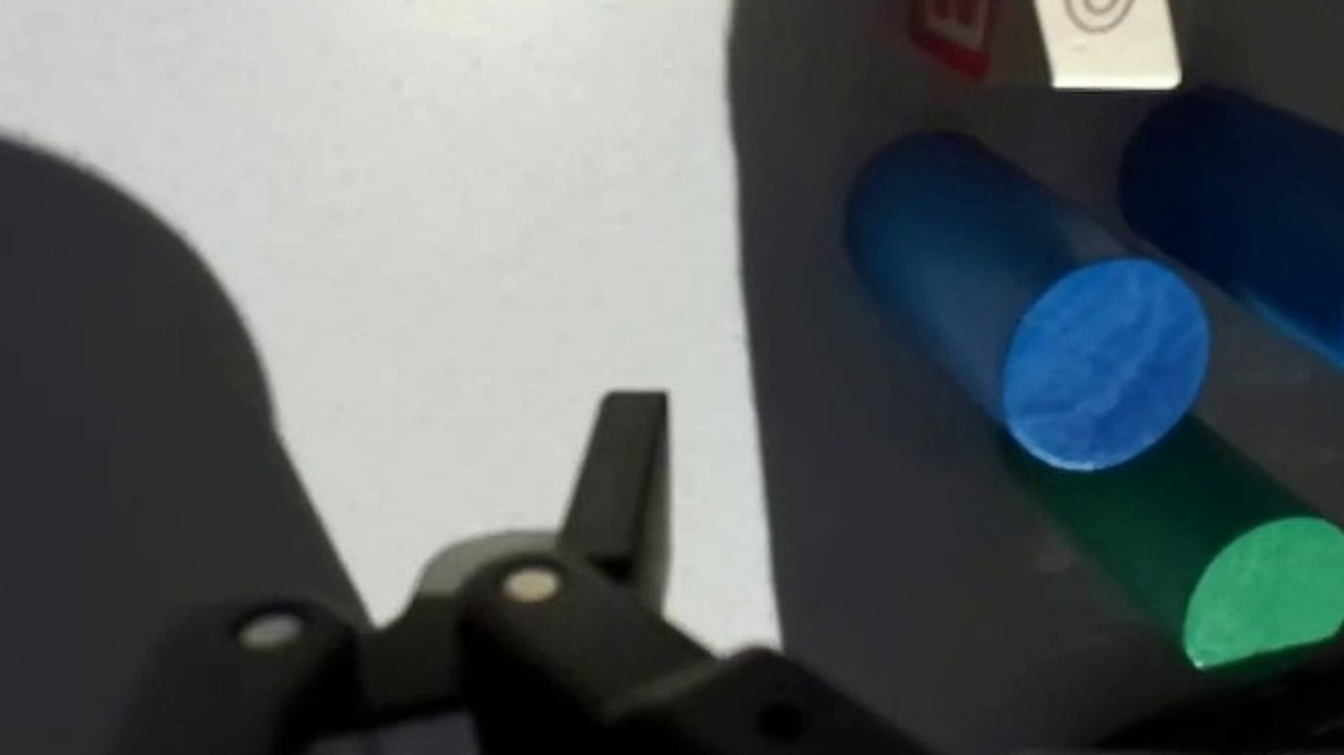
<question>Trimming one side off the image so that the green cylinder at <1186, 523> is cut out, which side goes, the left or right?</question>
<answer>right</answer>
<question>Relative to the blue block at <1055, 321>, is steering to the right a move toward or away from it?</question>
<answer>toward</answer>
